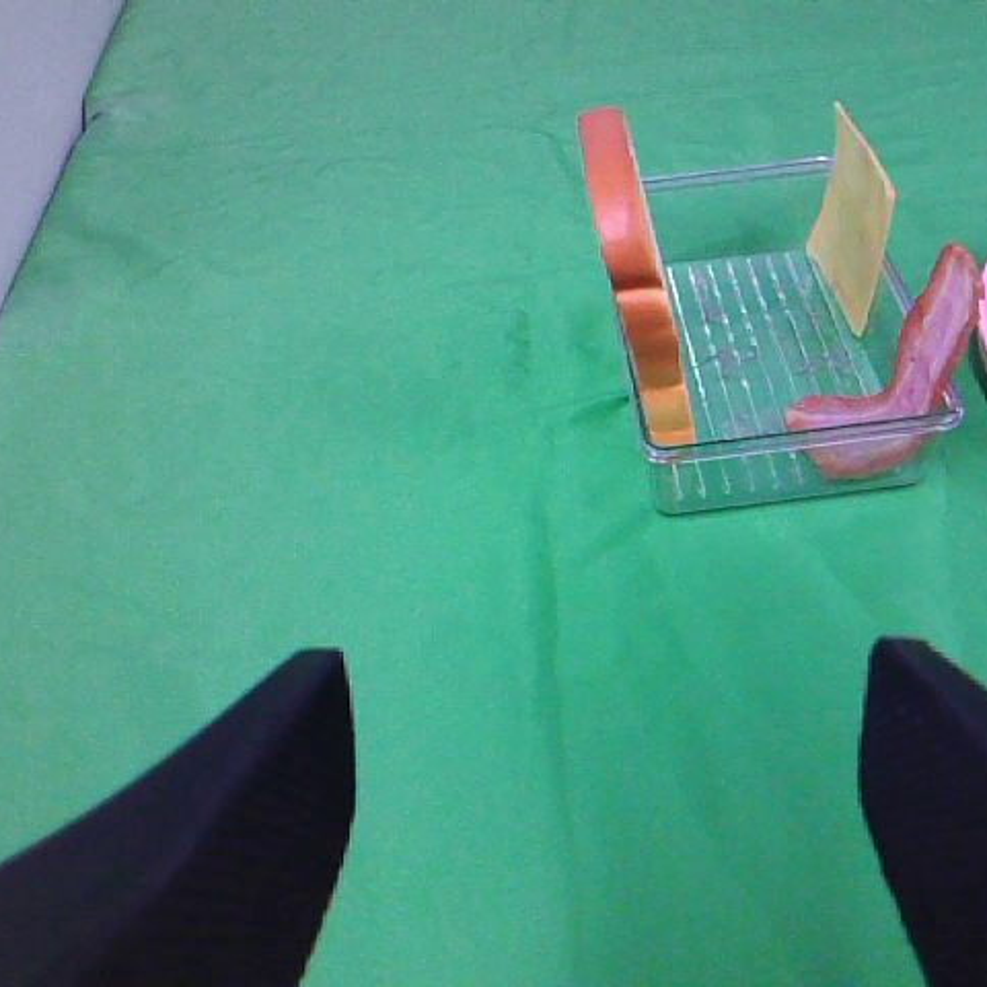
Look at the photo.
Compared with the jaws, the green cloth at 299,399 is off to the left.
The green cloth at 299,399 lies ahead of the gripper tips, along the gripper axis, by 379 millimeters.
